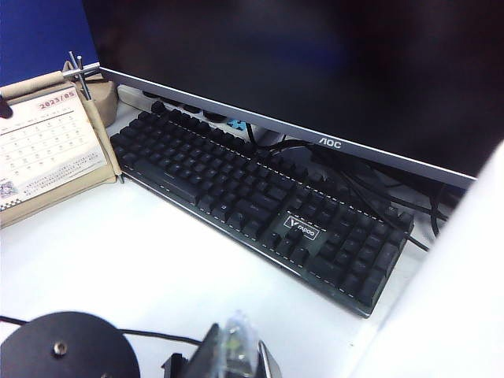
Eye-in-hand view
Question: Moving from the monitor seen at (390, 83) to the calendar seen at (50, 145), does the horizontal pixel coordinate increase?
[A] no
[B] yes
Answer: A

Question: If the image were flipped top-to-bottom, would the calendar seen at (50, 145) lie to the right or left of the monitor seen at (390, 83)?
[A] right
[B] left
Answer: B

